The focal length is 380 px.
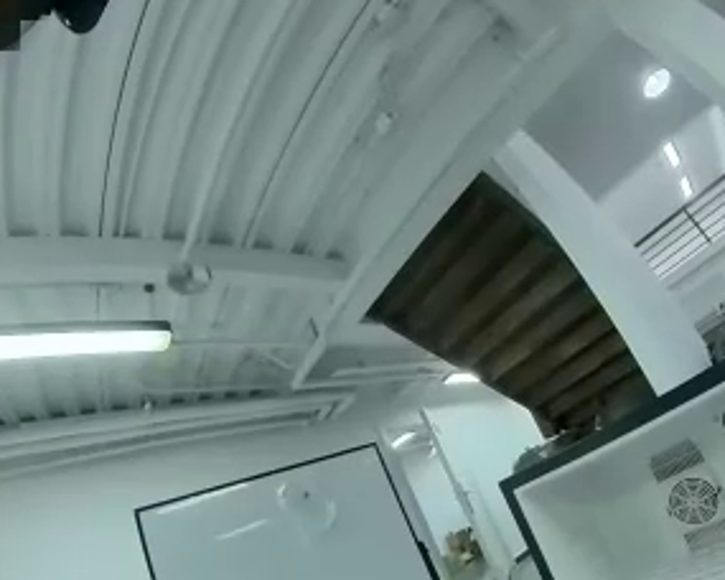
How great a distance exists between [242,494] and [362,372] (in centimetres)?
184.1

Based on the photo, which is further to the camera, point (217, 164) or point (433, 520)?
point (433, 520)

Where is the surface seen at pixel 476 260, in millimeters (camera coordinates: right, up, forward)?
(770, 221, 2614)

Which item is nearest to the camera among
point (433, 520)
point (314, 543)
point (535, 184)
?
point (314, 543)

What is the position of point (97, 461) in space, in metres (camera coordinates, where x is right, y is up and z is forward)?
(-2.165, -1.200, 2.610)

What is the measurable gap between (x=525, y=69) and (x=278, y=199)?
4.419ft

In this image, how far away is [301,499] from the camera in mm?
1569

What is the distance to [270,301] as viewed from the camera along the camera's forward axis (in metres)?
2.651

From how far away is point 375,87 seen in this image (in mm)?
1827

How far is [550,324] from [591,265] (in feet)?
4.056

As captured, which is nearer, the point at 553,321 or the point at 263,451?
the point at 553,321

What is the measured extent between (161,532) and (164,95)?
5.722 ft

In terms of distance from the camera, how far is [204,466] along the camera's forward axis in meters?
2.935

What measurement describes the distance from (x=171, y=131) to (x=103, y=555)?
2.775m

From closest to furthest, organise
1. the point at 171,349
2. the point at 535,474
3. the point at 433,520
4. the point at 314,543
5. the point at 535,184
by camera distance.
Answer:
1. the point at 535,474
2. the point at 314,543
3. the point at 535,184
4. the point at 171,349
5. the point at 433,520

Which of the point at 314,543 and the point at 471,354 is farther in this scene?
the point at 471,354

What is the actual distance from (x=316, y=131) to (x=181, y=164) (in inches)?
24.84

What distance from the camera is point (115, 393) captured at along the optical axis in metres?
2.697

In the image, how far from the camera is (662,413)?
345 millimetres

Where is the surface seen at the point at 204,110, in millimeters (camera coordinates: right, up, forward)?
(-658, 770, 1627)

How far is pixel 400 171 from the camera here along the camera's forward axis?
2152mm

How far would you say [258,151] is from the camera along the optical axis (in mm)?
1890

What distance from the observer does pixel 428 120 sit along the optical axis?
2.008m
